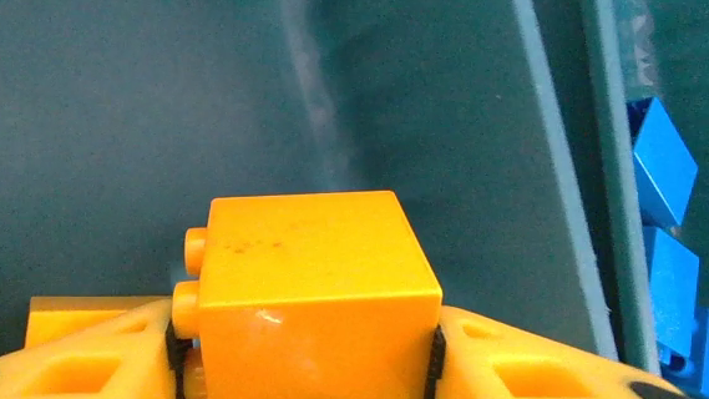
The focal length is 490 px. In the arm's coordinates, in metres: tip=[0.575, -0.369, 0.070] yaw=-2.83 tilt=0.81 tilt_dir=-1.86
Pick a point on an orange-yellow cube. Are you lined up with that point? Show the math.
Orange-yellow cube: pixel (312, 309)
Where the gripper would land if lowered straight down: (306, 330)
Gap right in the picture: about -0.010 m
Gap up in the picture: about 0.006 m
Picture right, in the arm's axes = (cos(yaw), sin(yaw)) = (cos(-2.83), sin(-2.83)) = (-0.952, -0.307)
Picture up, in the arm's axes = (-sin(yaw), cos(yaw)) = (0.307, -0.952)
Move = gap right * picture right + gap up * picture up = -0.010 * (-0.952, -0.307) + 0.006 * (0.307, -0.952) = (0.011, -0.003) m
Goal = tip + move = (0.575, -0.369) + (0.011, -0.003) = (0.586, -0.372) m
Distance to move = sqrt(0.011^2 + (-0.003)^2) = 0.011 m
Lined up (within 0.02 m)? 0.011 < 0.02, so yes
